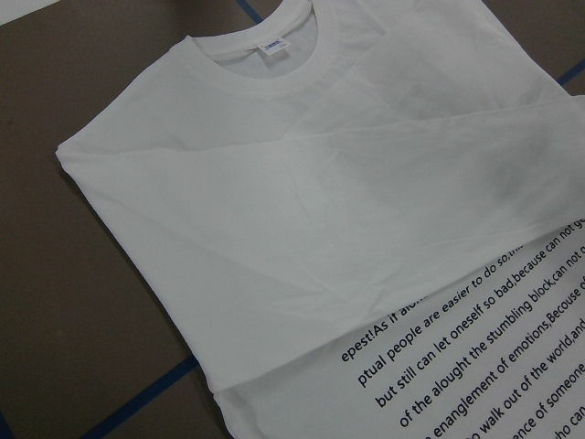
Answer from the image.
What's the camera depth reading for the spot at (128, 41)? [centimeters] 45.0
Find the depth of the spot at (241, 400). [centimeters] 33.2
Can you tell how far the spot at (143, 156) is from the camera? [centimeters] 40.1
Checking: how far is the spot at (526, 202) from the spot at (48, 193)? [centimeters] 45.2
